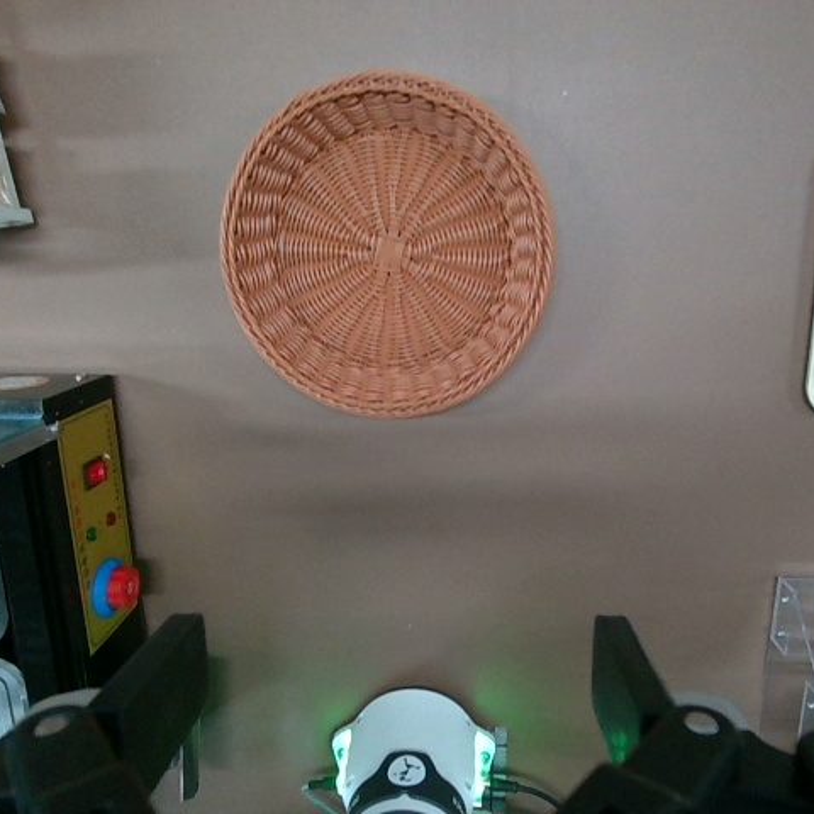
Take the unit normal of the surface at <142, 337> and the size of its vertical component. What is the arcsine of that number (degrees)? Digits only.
90

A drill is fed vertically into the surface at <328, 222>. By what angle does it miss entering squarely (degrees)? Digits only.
2

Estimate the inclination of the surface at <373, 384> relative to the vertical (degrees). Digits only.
40

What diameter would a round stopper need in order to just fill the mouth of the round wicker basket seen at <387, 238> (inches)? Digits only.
11

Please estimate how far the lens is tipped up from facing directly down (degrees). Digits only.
15

